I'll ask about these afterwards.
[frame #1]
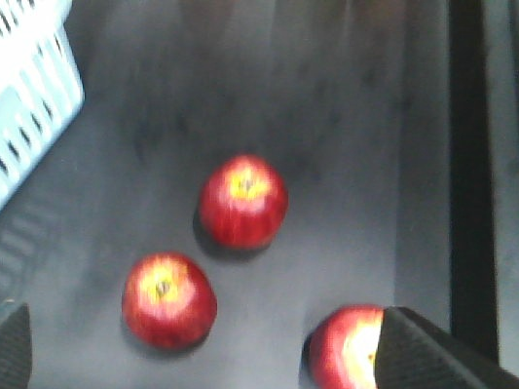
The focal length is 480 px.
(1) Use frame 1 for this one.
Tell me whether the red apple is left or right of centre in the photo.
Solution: Left
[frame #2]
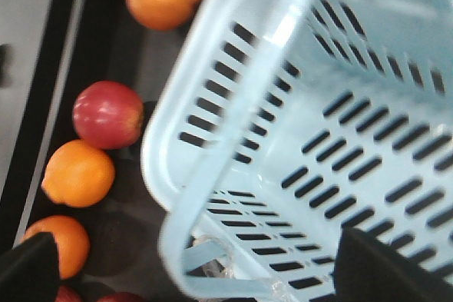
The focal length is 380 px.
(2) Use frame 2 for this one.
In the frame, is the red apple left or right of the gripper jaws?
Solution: Left
